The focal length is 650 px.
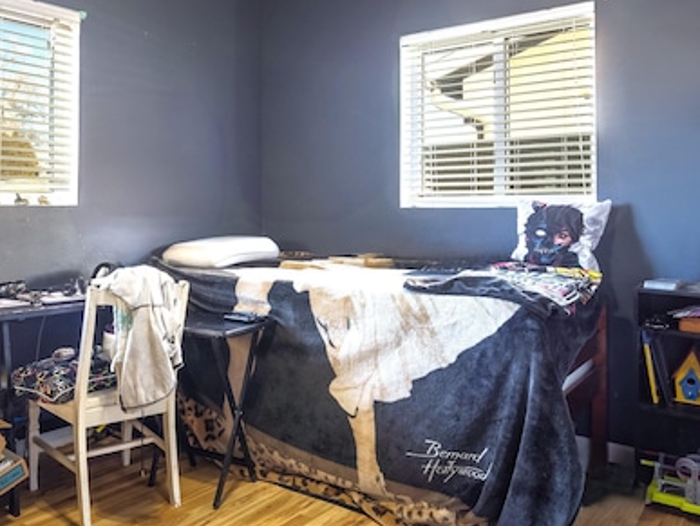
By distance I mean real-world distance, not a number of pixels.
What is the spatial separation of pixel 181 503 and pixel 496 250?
1899 mm

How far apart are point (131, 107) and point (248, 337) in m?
1.51

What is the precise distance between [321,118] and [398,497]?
2.35 meters

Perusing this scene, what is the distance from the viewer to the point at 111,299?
2361 millimetres

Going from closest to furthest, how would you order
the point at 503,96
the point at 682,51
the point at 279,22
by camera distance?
the point at 682,51 < the point at 503,96 < the point at 279,22

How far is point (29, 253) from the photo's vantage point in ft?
10.0

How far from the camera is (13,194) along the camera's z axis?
3063 millimetres

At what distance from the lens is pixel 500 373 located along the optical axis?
2268mm

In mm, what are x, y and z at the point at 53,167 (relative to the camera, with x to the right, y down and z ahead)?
(-1492, -485, 3209)

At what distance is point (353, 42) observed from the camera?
150 inches

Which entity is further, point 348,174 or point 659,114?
point 348,174

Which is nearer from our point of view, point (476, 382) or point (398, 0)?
point (476, 382)

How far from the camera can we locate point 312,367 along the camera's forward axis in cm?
267

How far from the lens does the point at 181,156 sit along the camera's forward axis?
3729 mm

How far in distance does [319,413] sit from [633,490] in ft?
4.47

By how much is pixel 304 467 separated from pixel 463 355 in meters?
0.89

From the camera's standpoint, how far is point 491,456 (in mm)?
2279

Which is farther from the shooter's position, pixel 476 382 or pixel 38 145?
pixel 38 145

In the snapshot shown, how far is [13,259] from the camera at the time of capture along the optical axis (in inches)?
118

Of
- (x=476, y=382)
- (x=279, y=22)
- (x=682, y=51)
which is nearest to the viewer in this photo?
(x=476, y=382)

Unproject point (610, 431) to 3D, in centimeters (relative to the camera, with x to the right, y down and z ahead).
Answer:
(122, 78, 307)

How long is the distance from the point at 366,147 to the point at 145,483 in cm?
214

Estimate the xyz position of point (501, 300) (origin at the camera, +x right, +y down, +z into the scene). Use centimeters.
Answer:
(53, 13, 227)
